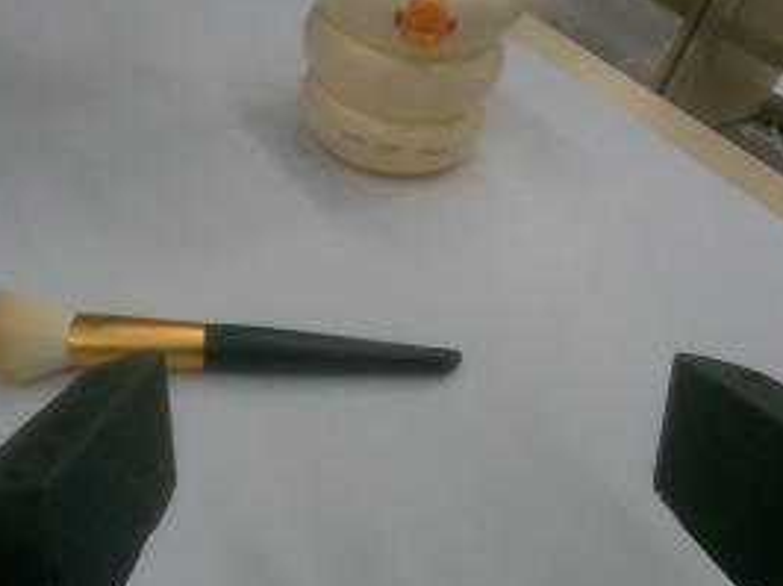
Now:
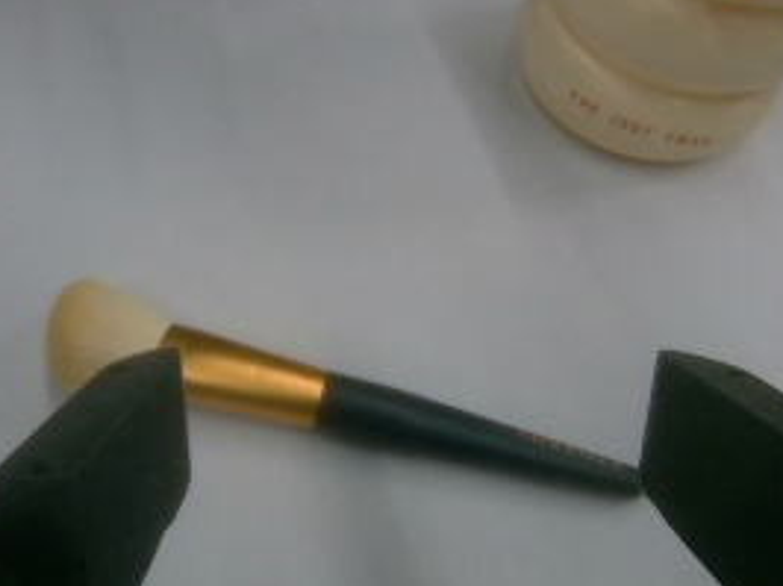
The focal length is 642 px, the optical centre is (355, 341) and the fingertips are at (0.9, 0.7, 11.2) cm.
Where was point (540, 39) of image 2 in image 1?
[315, 106]
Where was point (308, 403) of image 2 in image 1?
[195, 347]
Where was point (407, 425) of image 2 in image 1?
[280, 350]
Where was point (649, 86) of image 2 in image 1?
[395, 120]
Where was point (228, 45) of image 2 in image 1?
[79, 137]
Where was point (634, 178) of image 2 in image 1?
[403, 187]
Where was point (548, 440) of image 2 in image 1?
[387, 342]
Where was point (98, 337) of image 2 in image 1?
[25, 335]
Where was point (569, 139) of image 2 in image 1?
[352, 169]
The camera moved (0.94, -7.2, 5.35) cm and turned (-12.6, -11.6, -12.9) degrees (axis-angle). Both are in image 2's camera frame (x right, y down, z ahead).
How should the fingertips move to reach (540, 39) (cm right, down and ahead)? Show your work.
Same point in image 1: (315, 106)
Lens distortion: small
Corrected for the turn = (315, 106) rotated by (12.6, 11.6, 12.9) degrees = (527, -64)
Shift in y = -64 − 39 = -103 px
Pixels from centre = -64 − 341 = -405 px
Depth = (focal length × move down − pixels from centre × move ahead) ÷ shift = (642 × (-7.2) − (-405) × 5.35) ÷ (-103) = (-4622.4 − (-2166.75)) ÷ (-103) = -2455.65 ÷ (-103) = 23.8 cm
Right of the camera = (x − centre x) × depth ÷ focal length = (540 − 355) × 23.8 ÷ 642 = 6.9 cm
Down from the camera = (y − centre y) × depth ÷ focal length = (39 − 341) × 23.8 ÷ 642 = -11.2 cm
Offset = (right, down, depth) − fingertips = (6.9, -11.2, 23.8) − (0.9, 0.7, 11.2) = (6.0, -11.9, 12.6) cm
Between the fingers? no
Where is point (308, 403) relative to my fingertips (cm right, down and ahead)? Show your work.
Same point in image 1: (195, 347)
Lens distortion: small
Corrected for the turn = (195, 347) rotated by (12.6, 11.6, 12.9) degrees = (344, 185)
Shift in y = 185 − 403 = -218 px
Pixels from centre = 185 − 341 = -156 px
Depth = (focal length × move down − pixels from centre × move ahead) ÷ shift = (642 × (-7.2) − (-156) × 5.35) ÷ (-218) = (-4622.4 − (-834.6)) ÷ (-218) = -3787.8 ÷ (-218) = 17.4 cm
Right of the camera = (x − centre x) × depth ÷ focal length = (308 − 355) × 17.4 ÷ 642 = -1.3 cm
Down from the camera = (y − centre y) × depth ÷ focal length = (403 − 341) × 17.4 ÷ 642 = 1.7 cm
Offset = (right, down, depth) − fingertips = (-1.3, 1.7, 17.4) − (0.9, 0.7, 11.2) = (-2.2, 1.0, 6.2) cm
Between the fingers? no
